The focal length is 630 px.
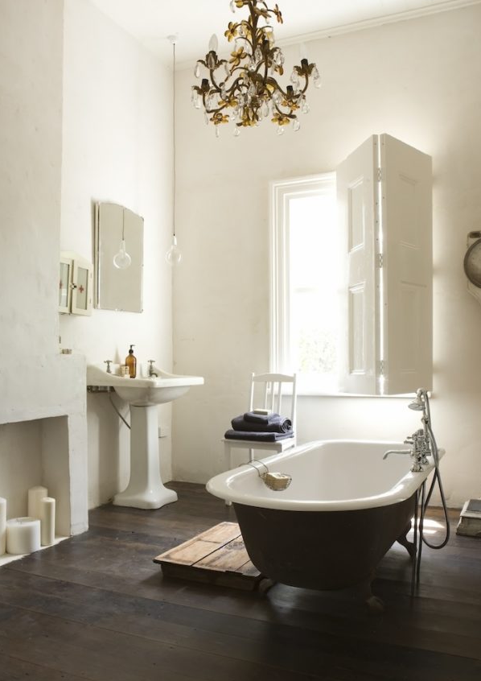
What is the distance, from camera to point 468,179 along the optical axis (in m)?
4.18

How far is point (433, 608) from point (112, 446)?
8.23 ft

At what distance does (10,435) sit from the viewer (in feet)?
11.2

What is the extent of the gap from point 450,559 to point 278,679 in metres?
1.51

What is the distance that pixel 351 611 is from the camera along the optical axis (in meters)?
2.48

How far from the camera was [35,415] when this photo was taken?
10.7 ft

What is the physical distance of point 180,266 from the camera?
5.16 m

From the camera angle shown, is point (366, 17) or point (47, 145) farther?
point (366, 17)

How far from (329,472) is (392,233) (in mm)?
1490

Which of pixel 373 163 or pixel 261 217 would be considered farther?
pixel 261 217

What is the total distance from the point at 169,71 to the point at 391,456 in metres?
3.56

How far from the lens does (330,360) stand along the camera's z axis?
4.69 metres

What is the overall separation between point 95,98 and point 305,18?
1579 mm

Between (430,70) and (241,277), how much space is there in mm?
1968

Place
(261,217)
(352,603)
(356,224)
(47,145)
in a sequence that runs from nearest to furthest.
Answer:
1. (352,603)
2. (47,145)
3. (356,224)
4. (261,217)

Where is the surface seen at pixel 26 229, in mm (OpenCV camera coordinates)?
(-1098, -568, 3250)

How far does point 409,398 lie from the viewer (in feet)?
14.1

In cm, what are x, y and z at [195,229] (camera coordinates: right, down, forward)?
(-36, -89, 509)

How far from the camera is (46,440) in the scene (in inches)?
141

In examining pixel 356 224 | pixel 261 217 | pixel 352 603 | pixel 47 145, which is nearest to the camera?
pixel 352 603

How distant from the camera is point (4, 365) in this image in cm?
308

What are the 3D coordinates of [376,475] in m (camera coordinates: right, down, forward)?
(0.78, 0.77, 3.57)

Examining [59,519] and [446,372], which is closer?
[59,519]
